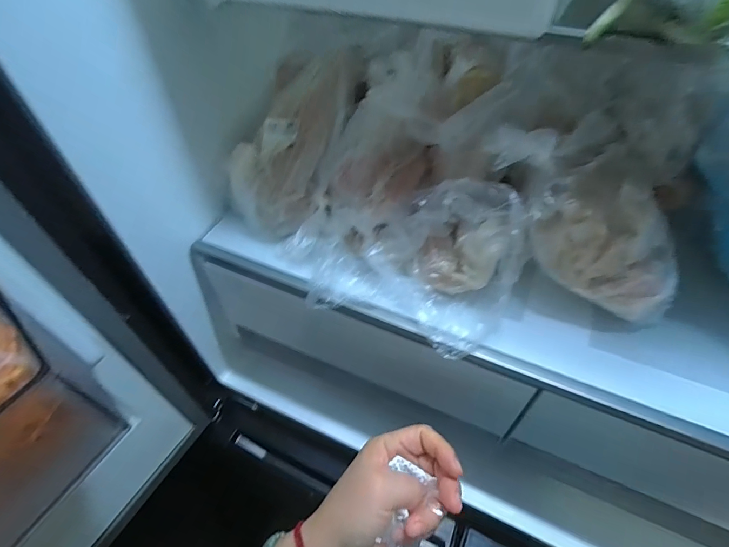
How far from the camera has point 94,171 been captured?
329mm

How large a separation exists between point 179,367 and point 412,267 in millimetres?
361

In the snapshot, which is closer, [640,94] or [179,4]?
[179,4]

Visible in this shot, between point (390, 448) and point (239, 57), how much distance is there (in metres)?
0.40

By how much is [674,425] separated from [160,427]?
1.693 ft

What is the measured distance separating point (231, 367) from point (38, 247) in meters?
0.33

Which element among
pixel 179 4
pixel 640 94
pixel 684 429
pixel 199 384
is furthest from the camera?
pixel 199 384

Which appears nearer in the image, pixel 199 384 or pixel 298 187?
pixel 298 187

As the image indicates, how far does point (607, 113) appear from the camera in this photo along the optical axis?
1.154 ft

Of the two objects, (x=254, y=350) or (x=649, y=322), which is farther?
(x=254, y=350)

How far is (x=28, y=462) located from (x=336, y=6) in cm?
43.8

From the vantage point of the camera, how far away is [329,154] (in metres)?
0.41

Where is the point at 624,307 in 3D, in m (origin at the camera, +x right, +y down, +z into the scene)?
(0.212, 0.028, 0.320)

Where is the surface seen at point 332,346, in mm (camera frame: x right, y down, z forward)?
(-48, 106, 572)

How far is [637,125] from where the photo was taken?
1.120ft

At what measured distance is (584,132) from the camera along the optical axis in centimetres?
33.4

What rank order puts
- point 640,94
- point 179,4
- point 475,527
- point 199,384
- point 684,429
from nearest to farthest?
1. point 684,429
2. point 179,4
3. point 640,94
4. point 475,527
5. point 199,384

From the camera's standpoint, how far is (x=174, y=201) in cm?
43.4

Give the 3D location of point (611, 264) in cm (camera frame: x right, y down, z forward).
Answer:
(19.0, -0.7, 30.2)

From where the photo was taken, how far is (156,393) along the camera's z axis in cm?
44.3

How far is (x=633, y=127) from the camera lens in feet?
1.12

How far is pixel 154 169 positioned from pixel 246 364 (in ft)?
0.99

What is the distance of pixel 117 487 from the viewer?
44.8 cm
